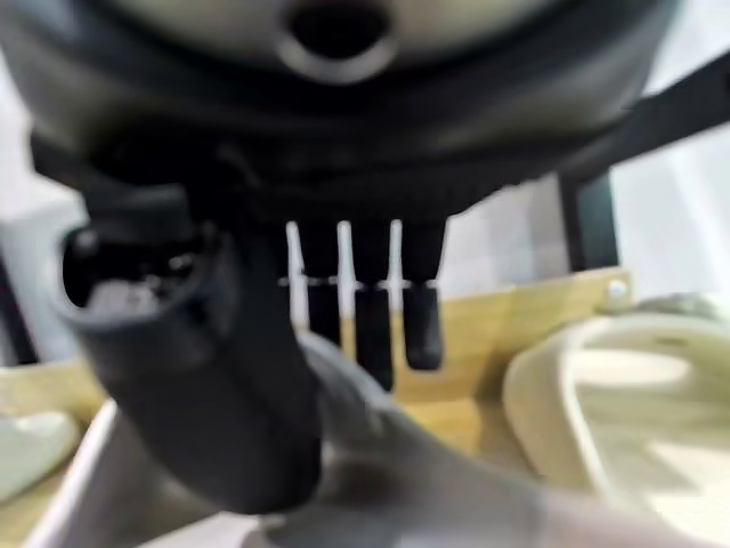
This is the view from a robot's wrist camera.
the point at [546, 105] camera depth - 4.8cm.
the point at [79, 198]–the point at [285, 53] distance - 4.1cm.
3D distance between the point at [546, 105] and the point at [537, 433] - 17.4cm.
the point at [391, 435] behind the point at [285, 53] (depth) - 5.5cm.
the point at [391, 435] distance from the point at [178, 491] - 6.2cm.
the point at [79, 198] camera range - 5.6cm.
